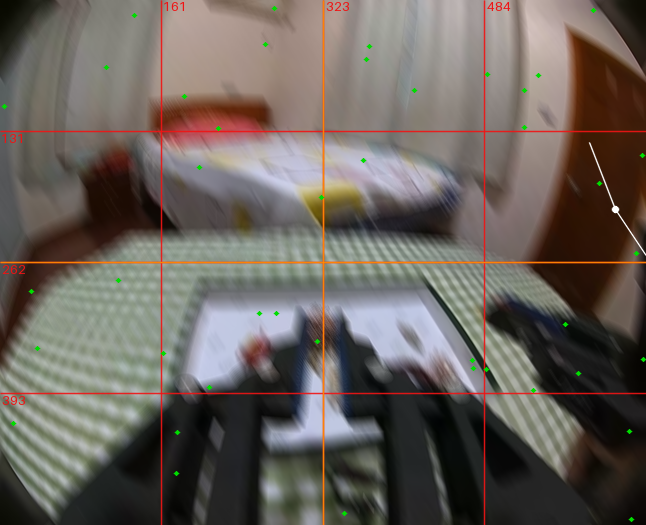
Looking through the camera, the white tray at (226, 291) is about 0.313 meters away.
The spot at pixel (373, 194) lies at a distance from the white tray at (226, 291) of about 0.573 meters.
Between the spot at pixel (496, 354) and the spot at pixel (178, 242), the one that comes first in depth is the spot at pixel (496, 354).
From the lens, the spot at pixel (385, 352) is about 0.280 meters away.
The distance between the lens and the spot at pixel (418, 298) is 0.375 meters.
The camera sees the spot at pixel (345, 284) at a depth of 0.343 meters.
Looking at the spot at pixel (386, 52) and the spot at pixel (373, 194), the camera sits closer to the spot at pixel (373, 194).
